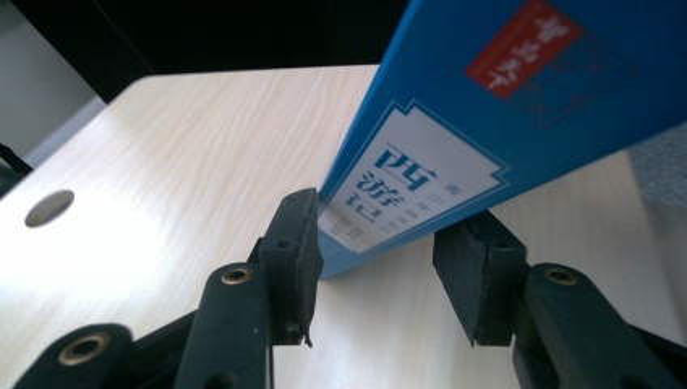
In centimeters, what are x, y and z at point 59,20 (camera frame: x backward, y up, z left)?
(-111.0, 55.5, 90.6)

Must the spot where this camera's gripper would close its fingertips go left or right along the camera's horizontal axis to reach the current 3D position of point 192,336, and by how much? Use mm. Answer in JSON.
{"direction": "left", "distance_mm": 33}

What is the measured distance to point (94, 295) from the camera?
0.274 meters

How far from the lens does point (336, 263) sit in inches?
7.33

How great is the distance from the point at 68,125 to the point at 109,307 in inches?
58.49

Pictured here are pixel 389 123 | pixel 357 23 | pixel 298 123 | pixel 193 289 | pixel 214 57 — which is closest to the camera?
pixel 389 123

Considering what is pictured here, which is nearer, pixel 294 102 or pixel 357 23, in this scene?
pixel 294 102

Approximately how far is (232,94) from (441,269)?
401 millimetres

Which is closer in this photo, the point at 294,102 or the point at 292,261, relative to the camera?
the point at 292,261

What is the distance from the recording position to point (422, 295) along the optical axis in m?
0.219

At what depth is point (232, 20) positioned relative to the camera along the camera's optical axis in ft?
3.595

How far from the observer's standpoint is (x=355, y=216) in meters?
0.119

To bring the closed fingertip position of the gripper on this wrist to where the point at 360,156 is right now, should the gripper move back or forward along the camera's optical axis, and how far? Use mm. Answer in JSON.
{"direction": "back", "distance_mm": 29}

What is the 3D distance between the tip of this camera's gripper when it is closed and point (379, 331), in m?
0.122

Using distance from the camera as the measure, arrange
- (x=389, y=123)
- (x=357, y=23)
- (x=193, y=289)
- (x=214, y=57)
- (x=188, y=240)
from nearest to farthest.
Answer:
(x=389, y=123) < (x=193, y=289) < (x=188, y=240) < (x=357, y=23) < (x=214, y=57)

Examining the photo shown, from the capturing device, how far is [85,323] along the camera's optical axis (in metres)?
0.258

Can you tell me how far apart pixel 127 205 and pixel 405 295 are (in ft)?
0.920

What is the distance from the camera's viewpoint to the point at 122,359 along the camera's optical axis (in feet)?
0.176

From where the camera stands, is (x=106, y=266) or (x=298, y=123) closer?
(x=106, y=266)

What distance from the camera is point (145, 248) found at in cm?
29.5

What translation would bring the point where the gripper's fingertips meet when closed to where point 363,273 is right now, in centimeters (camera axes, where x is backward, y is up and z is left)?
(-12.5, -4.6, -0.4)

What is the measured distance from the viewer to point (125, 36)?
1.208 m

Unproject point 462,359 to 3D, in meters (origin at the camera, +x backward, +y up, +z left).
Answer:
(-0.191, -0.090, -0.065)

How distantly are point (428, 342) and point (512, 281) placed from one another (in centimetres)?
14.3

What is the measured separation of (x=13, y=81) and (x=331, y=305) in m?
1.578

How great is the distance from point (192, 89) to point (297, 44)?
0.725 meters

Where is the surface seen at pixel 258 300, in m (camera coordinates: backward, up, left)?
(-0.062, -0.019, 0.015)
